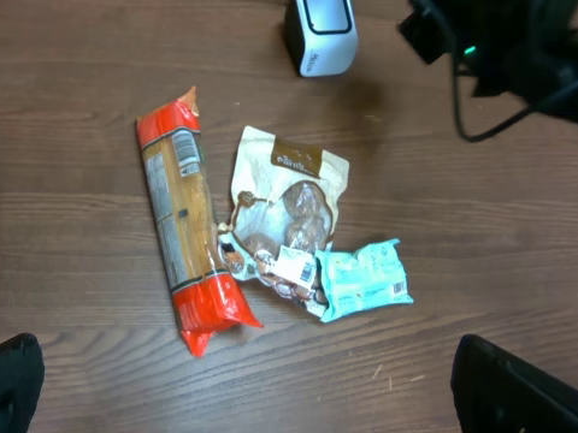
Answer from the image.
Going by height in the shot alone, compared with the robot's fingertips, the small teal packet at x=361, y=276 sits higher.
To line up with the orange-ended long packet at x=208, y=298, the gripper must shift left.
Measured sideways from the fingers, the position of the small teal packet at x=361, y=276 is 0.141 meters right.
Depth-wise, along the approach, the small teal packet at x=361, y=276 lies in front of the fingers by 0.310 meters.
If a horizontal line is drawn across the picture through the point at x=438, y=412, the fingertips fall above it.
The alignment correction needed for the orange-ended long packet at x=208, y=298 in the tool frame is 0.032 meters left and 0.172 meters down.
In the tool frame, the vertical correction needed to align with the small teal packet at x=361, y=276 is 0.191 meters down.
